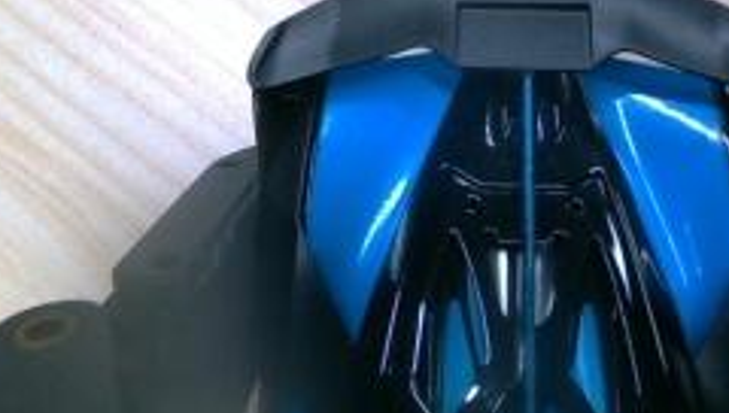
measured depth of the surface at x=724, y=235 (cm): 6.6
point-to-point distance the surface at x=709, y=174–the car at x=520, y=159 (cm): 2.0
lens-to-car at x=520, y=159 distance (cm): 6.9
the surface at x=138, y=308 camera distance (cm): 6.6
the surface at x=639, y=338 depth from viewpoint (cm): 6.7
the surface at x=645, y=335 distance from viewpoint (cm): 6.6
